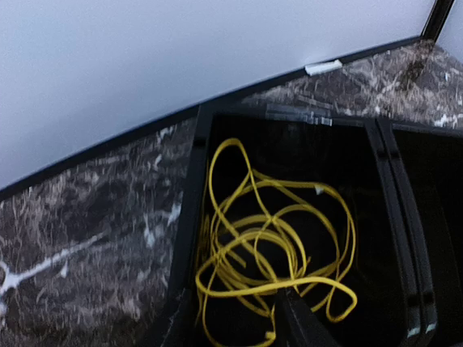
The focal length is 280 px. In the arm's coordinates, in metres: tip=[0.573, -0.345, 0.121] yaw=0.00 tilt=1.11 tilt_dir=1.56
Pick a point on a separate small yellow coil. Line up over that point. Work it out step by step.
Separate small yellow coil: pixel (240, 286)
Where the gripper would land: (229, 322)
Error right in the image ≈ 0.007 m
Error up in the image ≈ 0.025 m
Image right, in the arm's axes = (cos(yaw), sin(yaw)) = (cos(0.00), sin(0.00)) = (1.000, 0.000)
Image up, in the arm's axes = (-sin(yaw), cos(yaw)) = (0.000, 1.000)
Move = error right × image right + error up × image up = 0.007 × (1.000, 0.000) + 0.025 × (0.000, 1.000) = (0.007, 0.025) m
Goal = tip + move = (0.573, -0.345) + (0.007, 0.025) = (0.580, -0.320) m
Length of the move = √(0.007² + 0.025²) = 0.026 m
Lined up to begin with (within 0.02 m)? 0.026 ≥ 0.02, so no
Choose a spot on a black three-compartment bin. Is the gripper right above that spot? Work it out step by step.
Black three-compartment bin: pixel (392, 171)
Where the gripper would land: (229, 322)
Error right in the image ≈ 0.096 m
Error up in the image ≈ 0.068 m
Image right, in the arm's axes = (cos(yaw), sin(yaw)) = (cos(0.00), sin(0.00)) = (1.000, 0.000)
Image up, in the arm's axes = (-sin(yaw), cos(yaw)) = (0.000, 1.000)
Move = error right × image right + error up × image up = 0.096 × (1.000, 0.000) + 0.068 × (0.000, 1.000) = (0.096, 0.068) m
Goal = tip + move = (0.573, -0.345) + (0.096, 0.068) = (0.669, -0.277) m
Length of the move = √(0.096² + 0.068²) = 0.118 m
Lined up (within 0.02 m)? 0.118 ≥ 0.02, so no
